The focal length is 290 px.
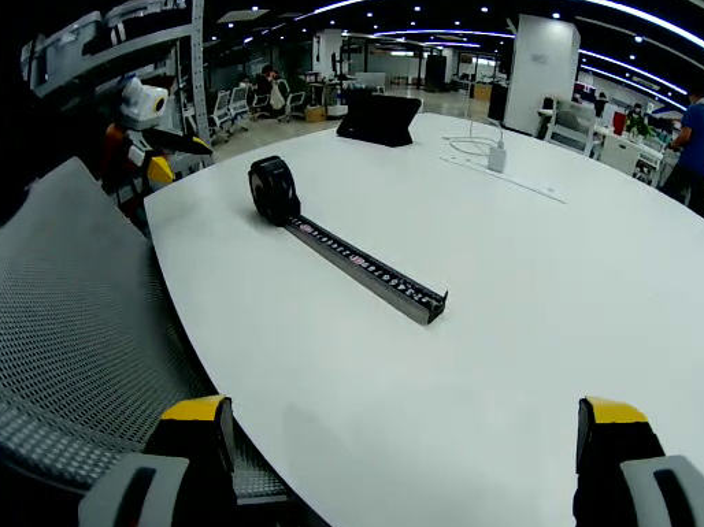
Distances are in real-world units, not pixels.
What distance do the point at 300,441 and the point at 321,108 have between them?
5.12 m

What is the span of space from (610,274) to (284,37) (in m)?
7.02

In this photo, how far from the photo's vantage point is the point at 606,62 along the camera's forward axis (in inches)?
121.42

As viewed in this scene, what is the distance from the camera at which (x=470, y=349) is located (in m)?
0.22

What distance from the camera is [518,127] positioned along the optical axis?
4.33 meters

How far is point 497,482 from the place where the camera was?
0.13 metres

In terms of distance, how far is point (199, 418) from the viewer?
0.09m

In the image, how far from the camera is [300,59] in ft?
17.00

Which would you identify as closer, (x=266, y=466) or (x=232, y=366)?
(x=266, y=466)

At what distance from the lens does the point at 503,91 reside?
4274 mm

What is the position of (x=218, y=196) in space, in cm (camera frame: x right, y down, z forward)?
(-25.9, -12.6, 50.6)

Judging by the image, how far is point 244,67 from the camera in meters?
4.87

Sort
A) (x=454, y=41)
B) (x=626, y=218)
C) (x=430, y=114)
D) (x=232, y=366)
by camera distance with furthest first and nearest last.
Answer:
1. (x=454, y=41)
2. (x=430, y=114)
3. (x=626, y=218)
4. (x=232, y=366)

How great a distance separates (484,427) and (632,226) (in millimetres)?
553

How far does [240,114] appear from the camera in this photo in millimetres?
4213

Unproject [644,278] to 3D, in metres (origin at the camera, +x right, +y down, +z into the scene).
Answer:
(0.423, 0.021, 0.262)

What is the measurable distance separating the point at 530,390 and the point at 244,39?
23.166 feet

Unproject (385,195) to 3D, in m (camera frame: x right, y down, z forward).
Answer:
(0.053, -0.111, 0.460)

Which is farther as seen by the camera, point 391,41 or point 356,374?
point 391,41

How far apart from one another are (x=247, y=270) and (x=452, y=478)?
28.9 centimetres

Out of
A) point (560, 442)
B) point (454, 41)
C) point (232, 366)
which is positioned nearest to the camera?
point (560, 442)

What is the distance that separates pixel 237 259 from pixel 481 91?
6465 mm

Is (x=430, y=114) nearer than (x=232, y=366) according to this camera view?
No
